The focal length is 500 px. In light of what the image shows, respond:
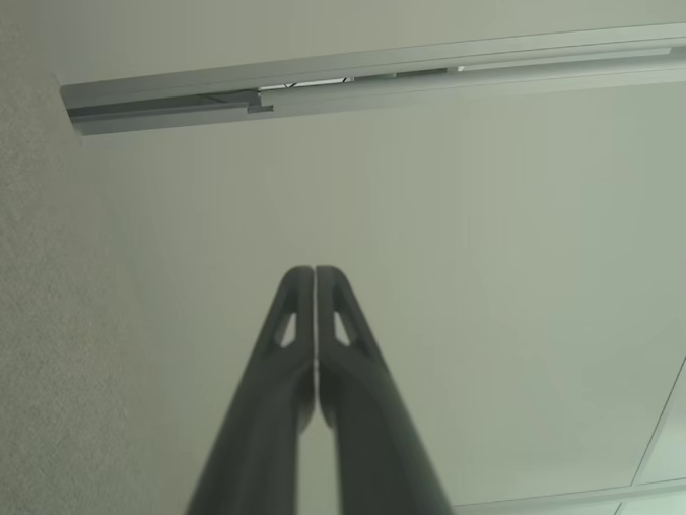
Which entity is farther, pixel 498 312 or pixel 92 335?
pixel 498 312

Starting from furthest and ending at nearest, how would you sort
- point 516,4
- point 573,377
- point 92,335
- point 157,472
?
point 573,377 → point 516,4 → point 157,472 → point 92,335

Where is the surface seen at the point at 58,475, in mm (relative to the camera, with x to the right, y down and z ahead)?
(-147, 113, 250)

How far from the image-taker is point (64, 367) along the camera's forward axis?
26.8cm

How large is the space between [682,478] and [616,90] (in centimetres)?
106.1

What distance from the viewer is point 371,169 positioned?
28.73 inches

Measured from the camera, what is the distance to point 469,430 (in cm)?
106.3

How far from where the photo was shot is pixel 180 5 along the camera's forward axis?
1.886 feet

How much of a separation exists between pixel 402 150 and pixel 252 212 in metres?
0.240

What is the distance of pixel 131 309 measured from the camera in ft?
1.270

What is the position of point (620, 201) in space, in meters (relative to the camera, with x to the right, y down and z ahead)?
(0.444, -0.091, 0.811)

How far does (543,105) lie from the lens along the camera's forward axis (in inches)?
27.94

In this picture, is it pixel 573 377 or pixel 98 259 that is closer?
pixel 98 259

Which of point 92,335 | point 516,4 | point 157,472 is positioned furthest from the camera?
point 516,4

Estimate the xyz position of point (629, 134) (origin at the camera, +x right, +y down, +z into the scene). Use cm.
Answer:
(42.6, -18.4, 74.9)

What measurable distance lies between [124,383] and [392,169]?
49.5 cm

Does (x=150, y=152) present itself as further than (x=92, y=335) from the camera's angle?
Yes

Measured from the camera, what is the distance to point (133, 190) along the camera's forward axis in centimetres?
70.9

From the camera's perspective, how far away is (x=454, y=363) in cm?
95.6

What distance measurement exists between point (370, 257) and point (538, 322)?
0.352 meters

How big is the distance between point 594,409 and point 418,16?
88.6 centimetres

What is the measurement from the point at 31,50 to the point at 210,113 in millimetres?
395

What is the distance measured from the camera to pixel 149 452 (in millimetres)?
393
